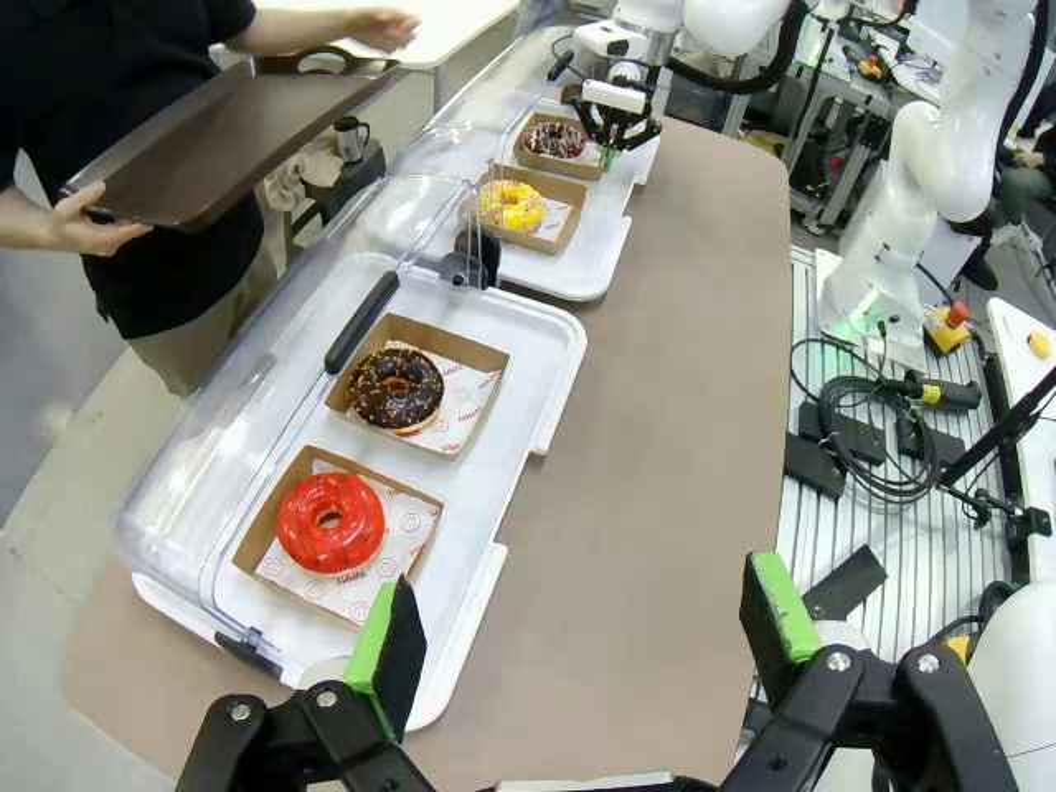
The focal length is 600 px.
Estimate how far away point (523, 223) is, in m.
0.737
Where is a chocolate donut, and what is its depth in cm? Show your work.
Pixel: (398, 386)
Edges: (350, 391), (443, 391)
Size in pixels = 443 - 350 = 93 px
Actual size: about 9.0 cm
Depth = focal length * actual size / size in pixels = 600 * 9.0 / 93 = 58.1 cm
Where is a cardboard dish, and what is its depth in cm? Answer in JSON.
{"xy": [471, 367], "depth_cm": 61.5}
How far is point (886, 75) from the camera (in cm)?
186.5
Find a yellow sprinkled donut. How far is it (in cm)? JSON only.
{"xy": [512, 205], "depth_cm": 74.9}
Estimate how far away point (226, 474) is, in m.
0.354
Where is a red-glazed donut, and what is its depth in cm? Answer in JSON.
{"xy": [324, 499], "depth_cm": 48.7}
